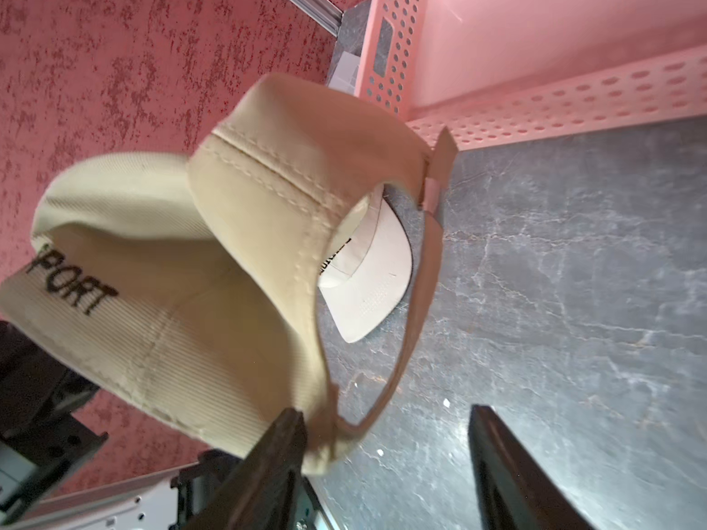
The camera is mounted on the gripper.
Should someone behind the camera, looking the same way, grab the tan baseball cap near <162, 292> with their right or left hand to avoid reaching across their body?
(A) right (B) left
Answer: B
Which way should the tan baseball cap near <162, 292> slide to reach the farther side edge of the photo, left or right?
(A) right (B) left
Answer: A
